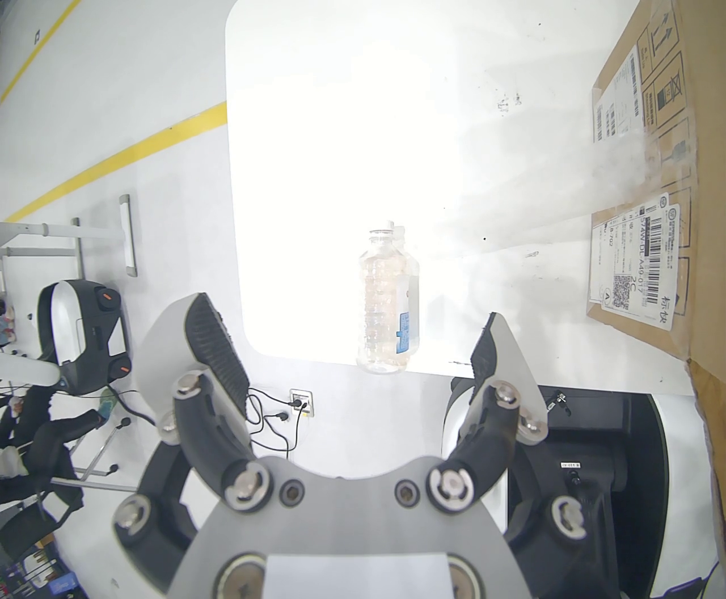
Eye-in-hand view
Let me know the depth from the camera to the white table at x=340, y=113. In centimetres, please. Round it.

I'd estimate 37 cm.

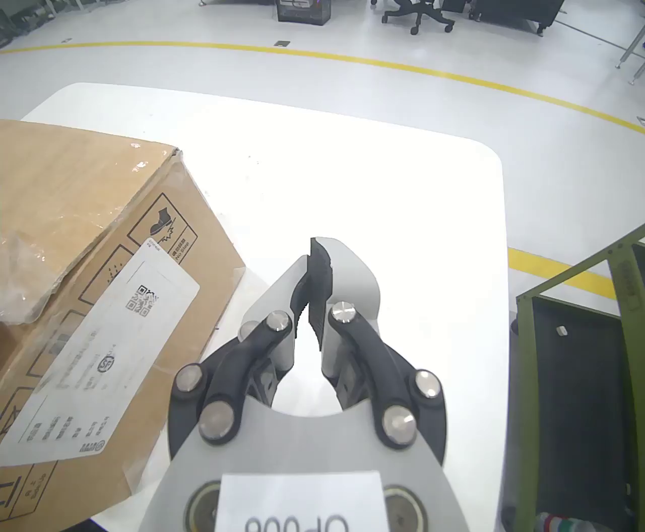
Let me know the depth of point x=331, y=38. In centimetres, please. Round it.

I'd estimate 189 cm.

